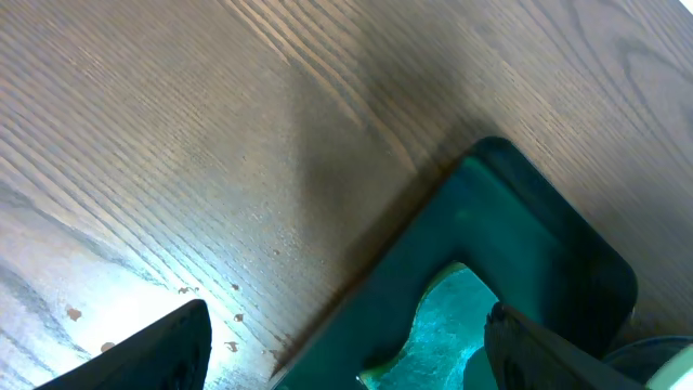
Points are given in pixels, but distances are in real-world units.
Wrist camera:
### How far do you reckon the spot at (394, 185) is from the spot at (429, 70)? Tell me briefly.
10.5 centimeters or so.

### What's the camera's distance to the spot at (167, 365)? Tell me briefly.
7.4 centimeters.

### Quick one: depth of the spot at (429, 70)? Tell me briefly.
Approximately 30.0 centimeters.

### Give an estimate of the distance between the spot at (560, 270) and the spot at (392, 192). Tell me briefly.
approx 16.8 centimeters

